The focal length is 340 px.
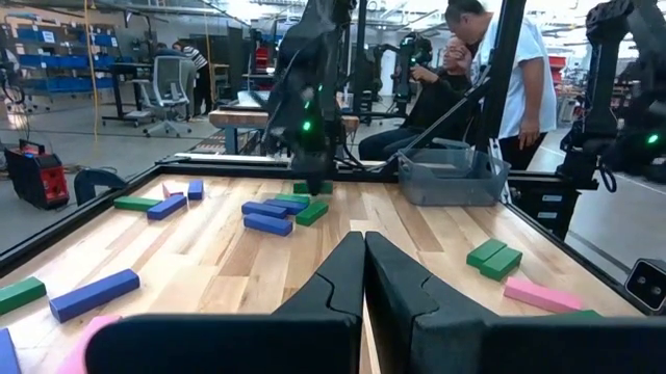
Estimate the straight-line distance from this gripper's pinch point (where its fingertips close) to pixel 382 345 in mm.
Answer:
34

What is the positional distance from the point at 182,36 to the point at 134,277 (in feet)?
16.590

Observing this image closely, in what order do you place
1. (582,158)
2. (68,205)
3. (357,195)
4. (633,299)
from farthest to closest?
1. (68,205)
2. (582,158)
3. (357,195)
4. (633,299)

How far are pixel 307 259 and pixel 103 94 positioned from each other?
578.6 centimetres

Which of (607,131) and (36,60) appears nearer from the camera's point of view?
(607,131)

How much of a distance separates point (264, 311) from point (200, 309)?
0.067m

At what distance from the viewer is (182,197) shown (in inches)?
23.35

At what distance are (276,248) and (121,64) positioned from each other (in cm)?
523.0

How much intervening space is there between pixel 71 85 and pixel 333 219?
5412mm

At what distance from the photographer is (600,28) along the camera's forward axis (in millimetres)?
695

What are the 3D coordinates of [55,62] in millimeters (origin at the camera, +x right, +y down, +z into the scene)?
(-3546, -1616, 4233)

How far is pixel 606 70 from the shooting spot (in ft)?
2.351

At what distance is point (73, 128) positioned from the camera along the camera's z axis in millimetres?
4578

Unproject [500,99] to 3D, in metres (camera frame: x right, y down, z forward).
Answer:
(0.350, -0.193, 0.712)

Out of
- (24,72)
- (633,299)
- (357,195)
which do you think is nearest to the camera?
(633,299)

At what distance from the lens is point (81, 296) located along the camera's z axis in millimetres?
336

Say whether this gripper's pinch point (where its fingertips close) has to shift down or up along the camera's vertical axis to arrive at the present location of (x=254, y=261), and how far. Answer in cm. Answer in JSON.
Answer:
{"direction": "down", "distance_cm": 7.5}

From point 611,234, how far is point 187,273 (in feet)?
10.517

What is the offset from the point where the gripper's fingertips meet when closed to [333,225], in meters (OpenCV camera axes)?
(-0.013, 0.040, 0.444)

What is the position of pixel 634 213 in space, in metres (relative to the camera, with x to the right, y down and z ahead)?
(2.698, 0.212, 3.008)

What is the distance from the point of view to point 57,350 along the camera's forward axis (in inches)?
11.49

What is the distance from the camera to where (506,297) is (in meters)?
0.395

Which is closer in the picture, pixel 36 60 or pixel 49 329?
pixel 49 329

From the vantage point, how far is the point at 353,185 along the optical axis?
0.747 meters

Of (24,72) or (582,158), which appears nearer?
(582,158)

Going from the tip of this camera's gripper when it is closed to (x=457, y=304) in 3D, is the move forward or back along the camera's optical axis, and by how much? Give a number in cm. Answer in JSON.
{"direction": "back", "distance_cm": 4.8}

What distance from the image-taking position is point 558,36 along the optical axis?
4090mm
